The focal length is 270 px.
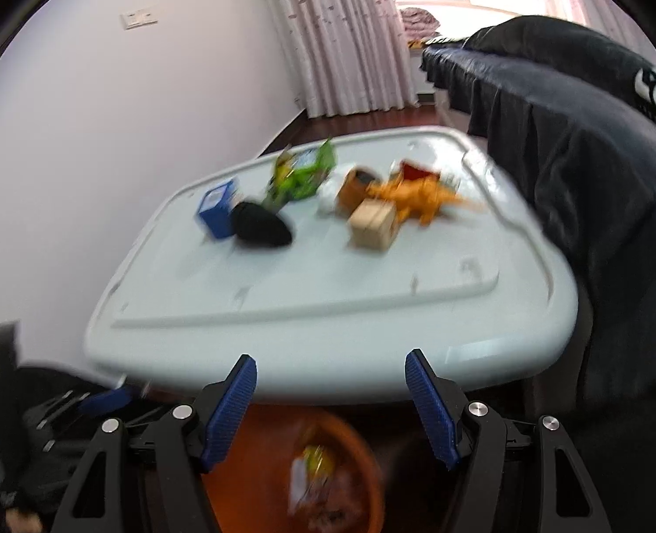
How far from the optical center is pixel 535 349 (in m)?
0.151

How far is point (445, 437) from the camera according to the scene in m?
0.061

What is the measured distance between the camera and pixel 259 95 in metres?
1.292

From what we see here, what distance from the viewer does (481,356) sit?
163 mm

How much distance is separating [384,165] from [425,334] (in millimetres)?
282

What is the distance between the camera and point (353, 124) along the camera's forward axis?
1.628 metres

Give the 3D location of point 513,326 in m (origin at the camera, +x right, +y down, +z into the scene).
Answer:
(0.143, 0.043, 0.168)

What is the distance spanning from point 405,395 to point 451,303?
0.081 m

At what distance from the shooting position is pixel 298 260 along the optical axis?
11.13 inches

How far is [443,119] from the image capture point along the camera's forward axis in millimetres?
1092

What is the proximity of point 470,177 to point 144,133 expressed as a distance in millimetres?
905

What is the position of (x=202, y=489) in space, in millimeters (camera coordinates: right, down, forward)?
(-30, 51, 41)

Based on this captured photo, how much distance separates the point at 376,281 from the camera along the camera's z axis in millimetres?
236

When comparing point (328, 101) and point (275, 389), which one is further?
point (328, 101)

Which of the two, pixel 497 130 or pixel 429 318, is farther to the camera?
pixel 497 130

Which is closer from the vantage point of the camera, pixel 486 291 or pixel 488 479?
pixel 488 479

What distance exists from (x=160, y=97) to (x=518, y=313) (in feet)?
3.577

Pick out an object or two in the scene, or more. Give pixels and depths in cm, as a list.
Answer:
- wooden block [373,226]: 24.3 cm
- brown cup [356,187]: 28.4 cm
- table [328,302]: 23.1 cm
- green wrapper [303,171]: 34.8 cm
- blue box [216,206]: 32.8 cm
- white crumpled wrapper [330,192]: 32.0 cm
